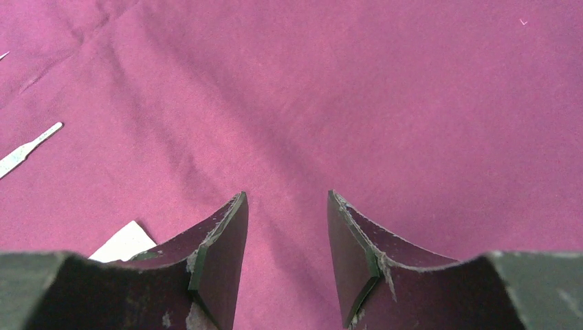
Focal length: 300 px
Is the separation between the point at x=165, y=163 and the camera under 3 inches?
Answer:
No
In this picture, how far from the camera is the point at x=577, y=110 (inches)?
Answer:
8.6
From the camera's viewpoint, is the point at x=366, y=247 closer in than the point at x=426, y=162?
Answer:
Yes
